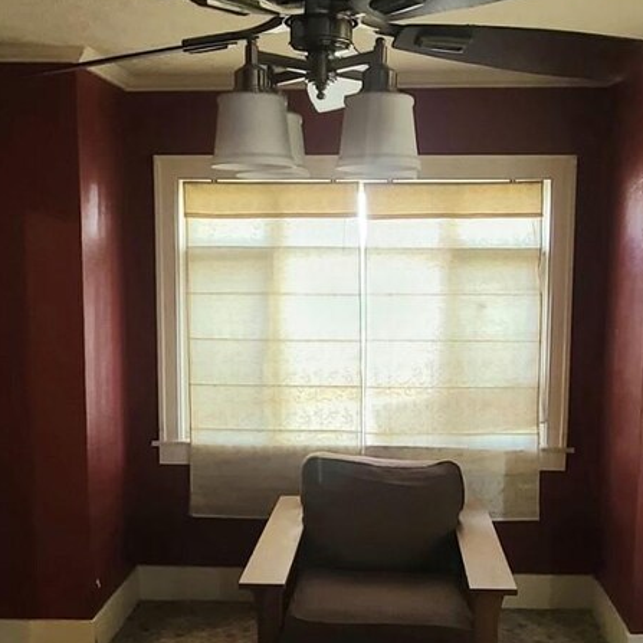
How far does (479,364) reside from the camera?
3.60 meters

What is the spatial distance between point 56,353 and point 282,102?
1863mm

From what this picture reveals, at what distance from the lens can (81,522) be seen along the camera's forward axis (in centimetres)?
329

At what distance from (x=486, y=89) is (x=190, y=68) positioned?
124 centimetres

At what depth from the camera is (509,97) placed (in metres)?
3.52

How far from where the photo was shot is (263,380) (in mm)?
3686

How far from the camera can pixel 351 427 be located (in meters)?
3.68

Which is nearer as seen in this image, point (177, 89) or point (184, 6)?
point (184, 6)

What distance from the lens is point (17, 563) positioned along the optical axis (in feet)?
10.9

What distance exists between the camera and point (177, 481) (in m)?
3.82

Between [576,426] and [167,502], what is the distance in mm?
1876

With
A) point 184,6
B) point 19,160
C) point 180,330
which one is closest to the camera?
point 184,6

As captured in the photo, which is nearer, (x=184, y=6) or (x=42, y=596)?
(x=184, y=6)

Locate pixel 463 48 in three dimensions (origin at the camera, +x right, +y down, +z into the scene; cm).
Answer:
(26, -49, 149)

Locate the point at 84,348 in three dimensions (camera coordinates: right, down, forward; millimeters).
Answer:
(-904, 105, 3215)

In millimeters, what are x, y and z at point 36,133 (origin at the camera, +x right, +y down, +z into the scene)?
(-1053, -698, 3134)

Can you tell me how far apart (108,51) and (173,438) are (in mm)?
1661

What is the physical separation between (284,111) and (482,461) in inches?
91.6

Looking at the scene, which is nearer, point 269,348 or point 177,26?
point 177,26

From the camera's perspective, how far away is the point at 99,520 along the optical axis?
3403mm

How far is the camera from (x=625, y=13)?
253cm

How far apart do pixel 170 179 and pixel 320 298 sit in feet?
2.73

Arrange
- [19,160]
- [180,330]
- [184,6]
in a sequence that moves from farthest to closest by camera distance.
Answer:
1. [180,330]
2. [19,160]
3. [184,6]
